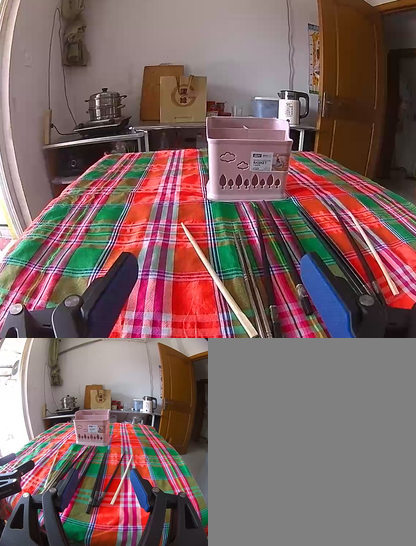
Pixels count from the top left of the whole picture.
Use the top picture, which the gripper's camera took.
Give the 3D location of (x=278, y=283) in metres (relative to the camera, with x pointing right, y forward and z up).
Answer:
(0.073, 0.201, -0.119)

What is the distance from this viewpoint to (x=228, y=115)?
166.9 centimetres

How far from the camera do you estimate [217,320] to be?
161 millimetres

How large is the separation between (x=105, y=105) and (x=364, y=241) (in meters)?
1.524

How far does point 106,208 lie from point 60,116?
148.1 centimetres

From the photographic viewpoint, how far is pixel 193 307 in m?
0.175

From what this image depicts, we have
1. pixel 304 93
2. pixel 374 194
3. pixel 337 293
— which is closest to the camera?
pixel 337 293

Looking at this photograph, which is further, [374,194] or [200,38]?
[200,38]

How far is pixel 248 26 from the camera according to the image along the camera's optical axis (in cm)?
155.9

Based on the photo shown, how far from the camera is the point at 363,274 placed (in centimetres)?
19.3

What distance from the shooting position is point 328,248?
249 millimetres

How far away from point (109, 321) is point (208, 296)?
0.144 m

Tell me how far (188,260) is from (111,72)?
5.813 feet

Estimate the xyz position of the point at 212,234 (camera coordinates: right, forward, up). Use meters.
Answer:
(0.005, 0.292, -0.088)

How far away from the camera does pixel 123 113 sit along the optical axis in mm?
1665

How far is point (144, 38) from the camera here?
1524mm

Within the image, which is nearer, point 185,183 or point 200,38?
point 185,183
